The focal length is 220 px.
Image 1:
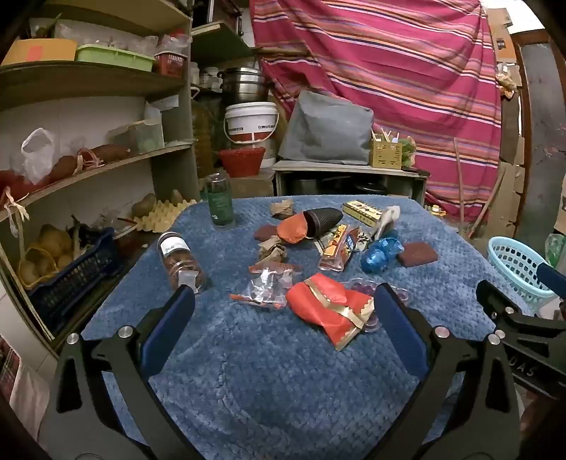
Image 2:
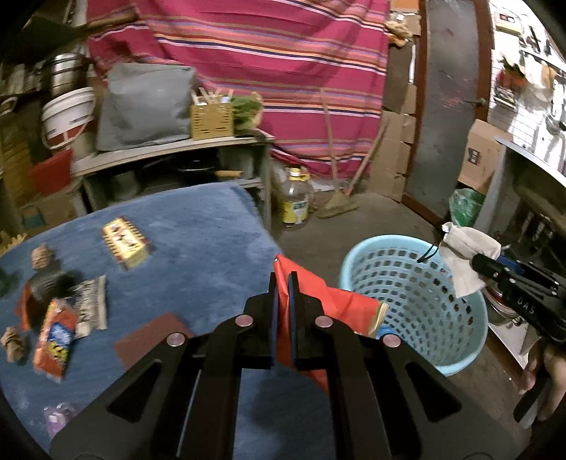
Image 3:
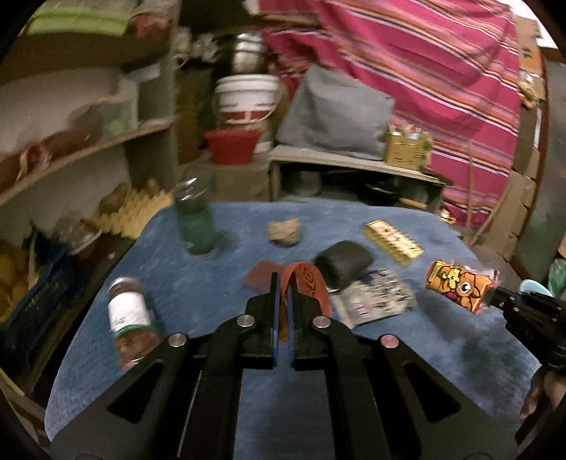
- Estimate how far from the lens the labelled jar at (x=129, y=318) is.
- 17.2 cm
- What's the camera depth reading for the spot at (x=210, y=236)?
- 32.8 cm
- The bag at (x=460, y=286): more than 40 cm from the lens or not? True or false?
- false
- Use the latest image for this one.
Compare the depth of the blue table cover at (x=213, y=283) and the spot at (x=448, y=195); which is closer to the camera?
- the blue table cover at (x=213, y=283)
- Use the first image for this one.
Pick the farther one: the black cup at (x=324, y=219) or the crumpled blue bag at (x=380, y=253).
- the black cup
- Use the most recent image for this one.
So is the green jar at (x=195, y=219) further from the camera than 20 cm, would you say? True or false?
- true
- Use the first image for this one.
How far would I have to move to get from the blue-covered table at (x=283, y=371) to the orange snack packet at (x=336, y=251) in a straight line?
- 20.1 cm
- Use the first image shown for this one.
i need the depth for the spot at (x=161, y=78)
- 56.4 cm
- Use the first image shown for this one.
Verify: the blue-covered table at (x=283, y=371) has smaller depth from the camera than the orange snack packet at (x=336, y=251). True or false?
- true
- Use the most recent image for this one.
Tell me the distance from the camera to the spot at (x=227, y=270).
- 32.1 cm
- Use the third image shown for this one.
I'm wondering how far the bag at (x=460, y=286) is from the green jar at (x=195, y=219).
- 34.3 cm
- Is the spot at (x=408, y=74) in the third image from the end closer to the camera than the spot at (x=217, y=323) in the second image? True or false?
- false
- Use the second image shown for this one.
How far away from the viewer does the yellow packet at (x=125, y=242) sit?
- 27.0 cm
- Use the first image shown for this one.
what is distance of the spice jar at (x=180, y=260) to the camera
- 30.4 cm
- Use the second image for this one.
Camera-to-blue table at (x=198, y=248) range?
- 29.8 cm
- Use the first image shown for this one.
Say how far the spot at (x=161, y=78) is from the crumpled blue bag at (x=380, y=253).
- 85.7 cm
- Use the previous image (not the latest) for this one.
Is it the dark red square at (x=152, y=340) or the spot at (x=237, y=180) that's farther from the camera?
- the spot at (x=237, y=180)
